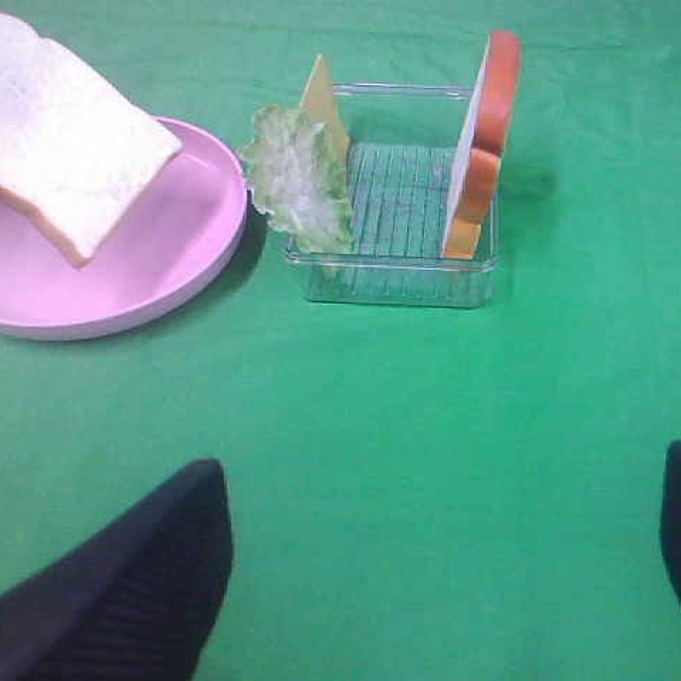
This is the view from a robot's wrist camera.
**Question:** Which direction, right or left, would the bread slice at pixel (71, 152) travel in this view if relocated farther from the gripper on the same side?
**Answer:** left

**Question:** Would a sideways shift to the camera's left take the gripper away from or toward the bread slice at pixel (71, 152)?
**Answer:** toward

